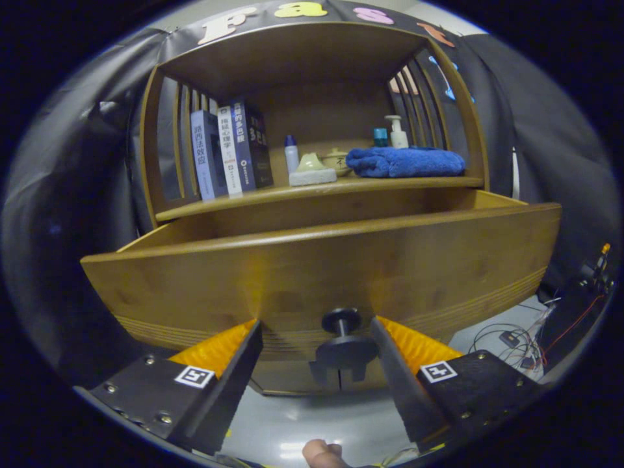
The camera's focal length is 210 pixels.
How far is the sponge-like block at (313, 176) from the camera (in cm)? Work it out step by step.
Actual size: about 7.1 cm
Opposite edges: (289, 179), (336, 174)
Apparent size = sqrt((336 - 289)^2 + (179 - 174)^2) = 47 px
Depth = focal length * actual size / apparent size = 210 * 7.1 / 47 = 31.7 cm
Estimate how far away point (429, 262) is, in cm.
12.8
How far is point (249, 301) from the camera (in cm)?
13.6
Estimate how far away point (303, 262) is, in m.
0.12
